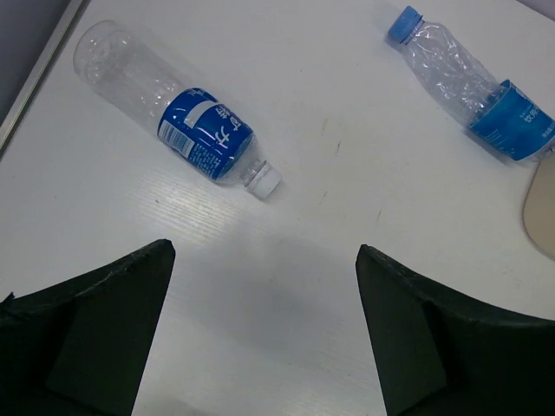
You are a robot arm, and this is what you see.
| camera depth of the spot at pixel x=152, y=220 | 33.7 cm |
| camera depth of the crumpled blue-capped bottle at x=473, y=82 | 36.2 cm |
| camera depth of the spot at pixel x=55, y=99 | 33.3 cm |
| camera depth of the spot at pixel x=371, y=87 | 37.3 cm |
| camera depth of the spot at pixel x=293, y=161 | 35.8 cm |
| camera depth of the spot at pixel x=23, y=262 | 32.1 cm |
